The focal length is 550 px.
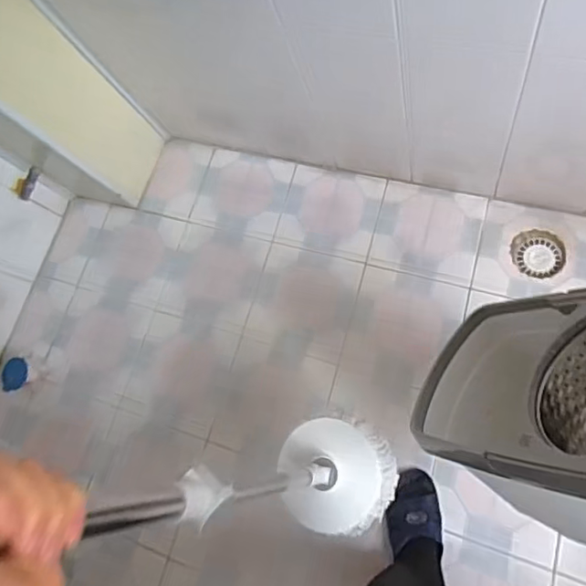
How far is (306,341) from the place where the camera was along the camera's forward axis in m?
1.387

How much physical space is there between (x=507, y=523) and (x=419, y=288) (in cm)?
50.7

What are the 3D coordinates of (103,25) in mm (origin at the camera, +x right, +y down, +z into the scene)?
(-458, -646, 1250)

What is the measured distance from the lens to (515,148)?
1.227m

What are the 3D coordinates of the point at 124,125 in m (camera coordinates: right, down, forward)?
(-0.463, -0.463, 1.466)

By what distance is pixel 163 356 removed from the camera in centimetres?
145.3

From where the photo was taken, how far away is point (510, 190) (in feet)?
4.290

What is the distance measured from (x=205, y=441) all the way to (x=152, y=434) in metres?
0.132

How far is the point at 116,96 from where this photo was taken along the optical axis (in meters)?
1.415

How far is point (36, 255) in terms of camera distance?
1.528m

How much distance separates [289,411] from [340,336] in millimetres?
209

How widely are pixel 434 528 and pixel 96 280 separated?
102.5cm

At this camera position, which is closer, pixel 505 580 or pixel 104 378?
pixel 505 580

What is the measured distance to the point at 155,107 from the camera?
1.461 metres

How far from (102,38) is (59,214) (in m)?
0.524

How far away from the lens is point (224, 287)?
4.784 ft

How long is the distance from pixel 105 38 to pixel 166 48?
158 millimetres

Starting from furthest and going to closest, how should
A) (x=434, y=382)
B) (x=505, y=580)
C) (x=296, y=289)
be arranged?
(x=296, y=289), (x=505, y=580), (x=434, y=382)

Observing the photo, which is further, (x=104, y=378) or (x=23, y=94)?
(x=104, y=378)

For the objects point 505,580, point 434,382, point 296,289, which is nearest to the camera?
point 434,382

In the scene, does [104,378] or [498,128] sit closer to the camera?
[498,128]

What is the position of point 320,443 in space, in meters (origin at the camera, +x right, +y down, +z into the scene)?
(0.043, 0.229, 0.927)

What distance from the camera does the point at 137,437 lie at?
139.7 cm
